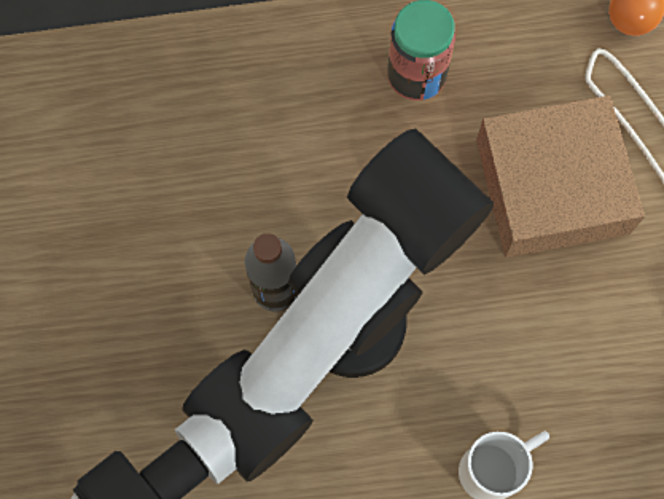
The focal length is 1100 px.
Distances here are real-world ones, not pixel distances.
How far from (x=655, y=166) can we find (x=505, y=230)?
214mm

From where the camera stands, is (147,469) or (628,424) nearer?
(147,469)

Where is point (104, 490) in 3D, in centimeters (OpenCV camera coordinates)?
(-23.0, 24.3, 109.6)

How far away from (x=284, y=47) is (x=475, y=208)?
0.501 m

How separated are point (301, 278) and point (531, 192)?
326 mm

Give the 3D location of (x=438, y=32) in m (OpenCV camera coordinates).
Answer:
(0.123, -0.250, 1.289)

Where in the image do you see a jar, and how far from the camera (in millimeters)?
(421,50), 1282 millimeters

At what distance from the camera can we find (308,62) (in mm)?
1418

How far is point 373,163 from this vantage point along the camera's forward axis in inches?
40.64

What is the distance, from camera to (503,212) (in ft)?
4.262

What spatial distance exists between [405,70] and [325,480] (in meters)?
0.494

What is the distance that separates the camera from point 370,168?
3.390 ft

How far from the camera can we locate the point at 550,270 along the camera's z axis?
1.334 m

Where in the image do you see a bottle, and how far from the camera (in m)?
[271, 271], 1.190 m

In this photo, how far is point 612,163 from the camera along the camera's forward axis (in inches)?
51.29

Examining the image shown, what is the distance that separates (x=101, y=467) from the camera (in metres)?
1.111

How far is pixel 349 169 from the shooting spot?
4.507 ft
